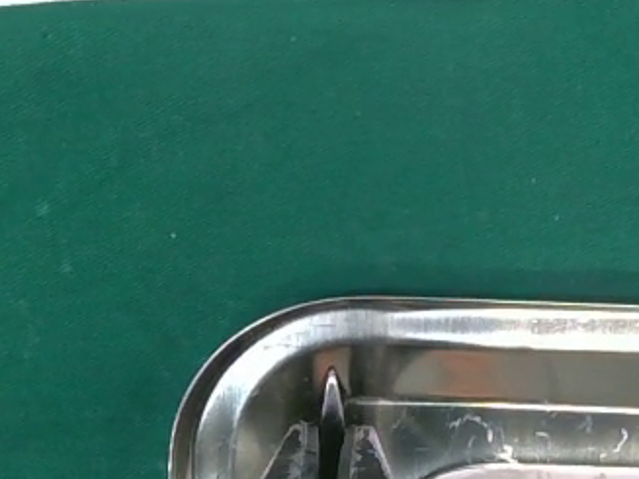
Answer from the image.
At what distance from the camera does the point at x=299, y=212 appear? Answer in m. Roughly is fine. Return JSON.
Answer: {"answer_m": 0.15}
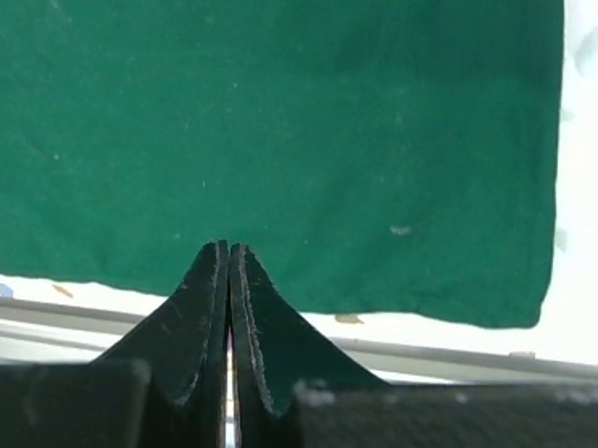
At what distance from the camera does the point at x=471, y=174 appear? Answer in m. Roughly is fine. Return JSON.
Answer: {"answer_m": 0.19}
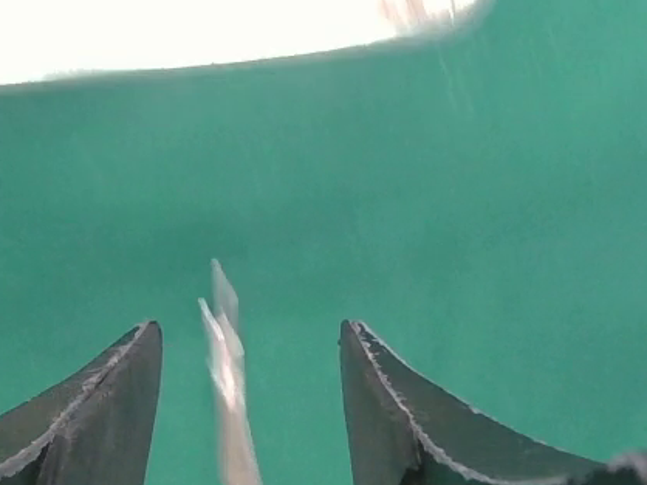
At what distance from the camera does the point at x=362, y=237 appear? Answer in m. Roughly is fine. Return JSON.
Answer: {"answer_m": 0.30}
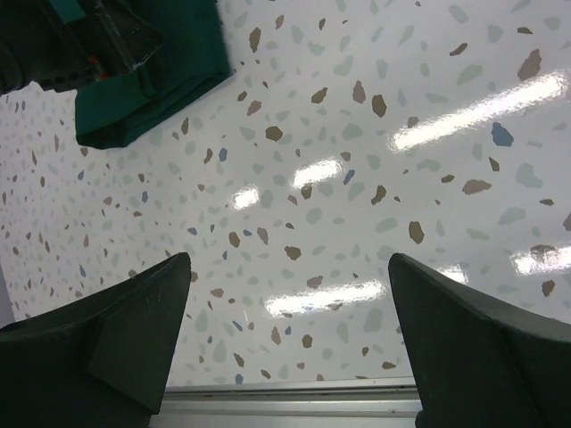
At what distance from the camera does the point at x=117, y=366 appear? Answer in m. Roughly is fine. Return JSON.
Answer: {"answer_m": 0.09}
